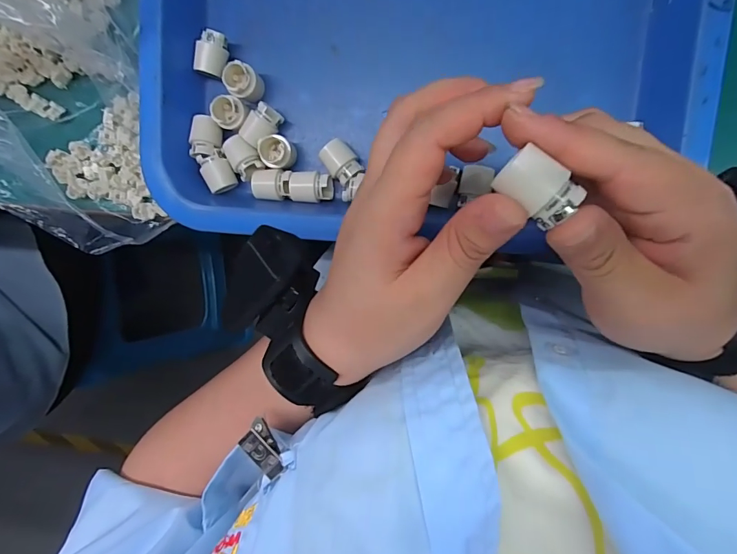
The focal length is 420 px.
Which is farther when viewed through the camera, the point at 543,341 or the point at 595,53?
the point at 595,53

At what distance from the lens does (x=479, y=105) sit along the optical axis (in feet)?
0.483

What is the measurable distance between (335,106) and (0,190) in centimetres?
25.9

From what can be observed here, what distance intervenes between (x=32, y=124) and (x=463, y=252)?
13.34 inches

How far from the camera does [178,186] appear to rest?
0.282 m

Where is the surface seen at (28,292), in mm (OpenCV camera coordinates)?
(-420, 20, 518)

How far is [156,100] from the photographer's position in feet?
0.893

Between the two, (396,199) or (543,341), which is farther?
(543,341)

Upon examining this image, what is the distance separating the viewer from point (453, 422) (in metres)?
0.167

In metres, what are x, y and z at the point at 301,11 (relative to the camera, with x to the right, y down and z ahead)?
(-0.046, -0.181, 0.286)

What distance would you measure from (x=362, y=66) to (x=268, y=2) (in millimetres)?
80

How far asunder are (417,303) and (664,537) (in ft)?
0.345

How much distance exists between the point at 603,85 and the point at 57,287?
24.26 inches

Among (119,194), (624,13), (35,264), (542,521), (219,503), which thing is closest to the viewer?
(542,521)

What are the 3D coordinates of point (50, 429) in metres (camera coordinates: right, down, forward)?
(-0.868, 0.416, 1.143)

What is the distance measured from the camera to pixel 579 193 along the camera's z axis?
14.2 centimetres

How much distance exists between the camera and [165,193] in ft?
0.910

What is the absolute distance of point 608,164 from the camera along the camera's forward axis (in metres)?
0.140

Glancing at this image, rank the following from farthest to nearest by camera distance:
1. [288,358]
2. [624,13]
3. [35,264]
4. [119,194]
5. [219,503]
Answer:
[35,264] → [119,194] → [624,13] → [219,503] → [288,358]

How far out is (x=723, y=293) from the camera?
0.156m

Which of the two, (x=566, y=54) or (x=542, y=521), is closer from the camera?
(x=542, y=521)

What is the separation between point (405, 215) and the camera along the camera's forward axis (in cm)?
16.1

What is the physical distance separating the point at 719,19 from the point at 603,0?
6.8 cm
